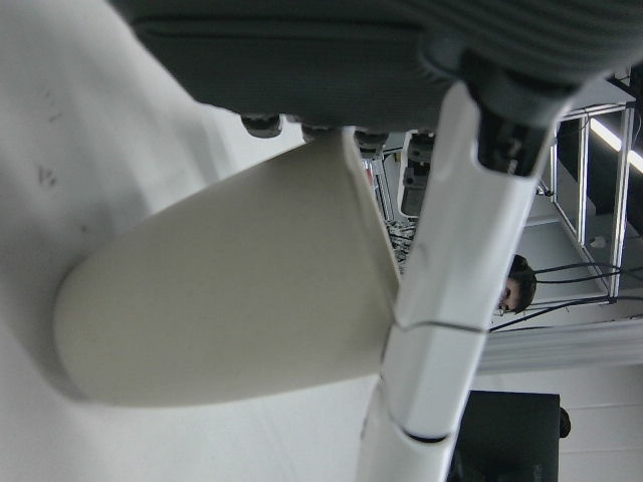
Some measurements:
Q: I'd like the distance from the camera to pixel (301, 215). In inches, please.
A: The depth is 4.5 inches.
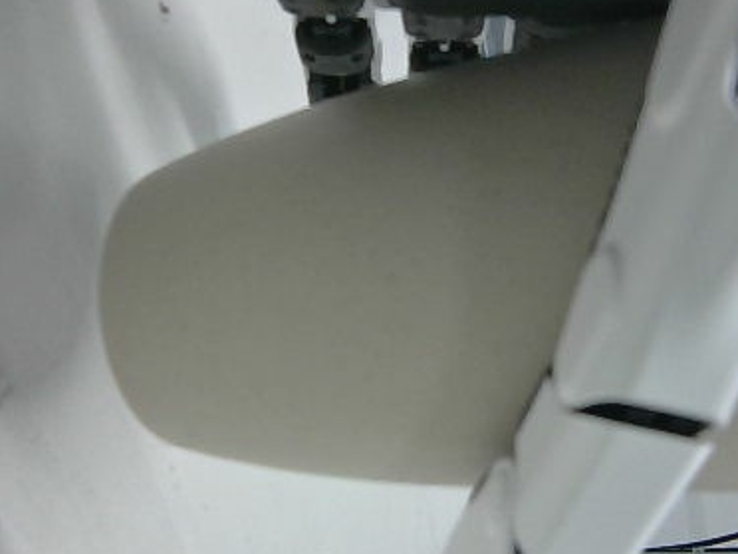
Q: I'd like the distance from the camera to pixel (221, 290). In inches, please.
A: The depth is 5.0 inches.
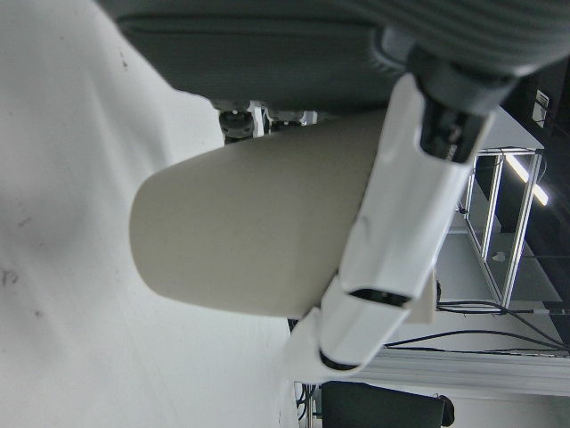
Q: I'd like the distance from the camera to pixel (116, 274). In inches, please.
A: The depth is 9.2 inches.
